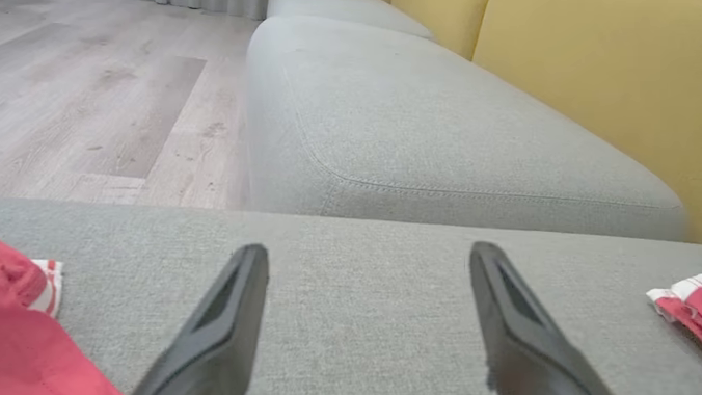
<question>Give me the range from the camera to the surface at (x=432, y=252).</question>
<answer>The depth is 35.0 cm.</answer>
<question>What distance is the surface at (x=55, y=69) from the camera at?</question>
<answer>Looks like 176.4 cm.</answer>
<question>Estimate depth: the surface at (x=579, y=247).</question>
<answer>It's about 40.0 cm away.</answer>
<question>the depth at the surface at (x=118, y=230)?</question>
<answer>It's 31.6 cm away.</answer>
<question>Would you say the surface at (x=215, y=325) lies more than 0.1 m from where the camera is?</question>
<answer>no</answer>
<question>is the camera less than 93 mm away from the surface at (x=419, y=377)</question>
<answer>no</answer>
